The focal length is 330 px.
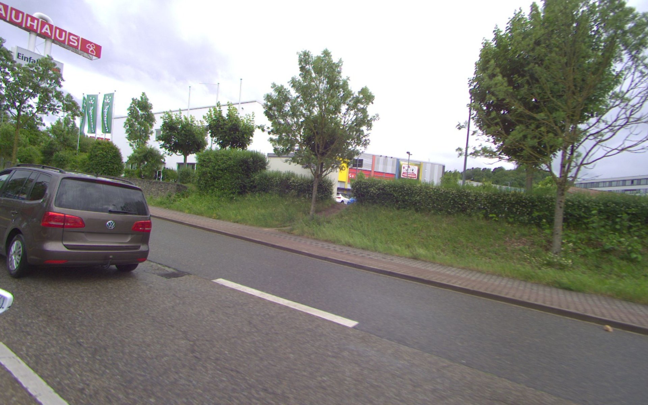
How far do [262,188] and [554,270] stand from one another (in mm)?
14901

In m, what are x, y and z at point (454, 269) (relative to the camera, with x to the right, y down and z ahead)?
(3.93, 1.69, 10.13)

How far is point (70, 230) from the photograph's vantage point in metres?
4.32

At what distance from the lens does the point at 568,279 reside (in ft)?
30.9

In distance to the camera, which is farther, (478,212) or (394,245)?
(478,212)

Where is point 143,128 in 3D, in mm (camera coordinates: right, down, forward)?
(-16190, -7116, 29637)

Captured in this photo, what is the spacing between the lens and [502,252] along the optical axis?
11.9 meters

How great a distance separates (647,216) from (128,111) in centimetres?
3428

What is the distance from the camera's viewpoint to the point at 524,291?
814cm

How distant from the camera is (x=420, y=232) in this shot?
547 inches

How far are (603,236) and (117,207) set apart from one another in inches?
567

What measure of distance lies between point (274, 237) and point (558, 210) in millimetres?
9720

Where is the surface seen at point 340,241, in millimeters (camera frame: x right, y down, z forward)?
(581, 1130, 13100)

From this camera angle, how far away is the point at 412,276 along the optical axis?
829 cm

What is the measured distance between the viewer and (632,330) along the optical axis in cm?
605

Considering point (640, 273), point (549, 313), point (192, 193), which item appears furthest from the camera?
point (192, 193)

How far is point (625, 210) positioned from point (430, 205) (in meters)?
6.66

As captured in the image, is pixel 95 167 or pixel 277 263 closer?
pixel 277 263

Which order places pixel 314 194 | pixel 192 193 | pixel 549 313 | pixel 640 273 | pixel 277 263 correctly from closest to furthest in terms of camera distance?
pixel 549 313, pixel 277 263, pixel 640 273, pixel 314 194, pixel 192 193

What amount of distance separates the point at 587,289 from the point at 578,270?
1.25 m

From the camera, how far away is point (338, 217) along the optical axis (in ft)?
52.5

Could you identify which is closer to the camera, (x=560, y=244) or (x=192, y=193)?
(x=560, y=244)

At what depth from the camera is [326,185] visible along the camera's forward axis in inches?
706
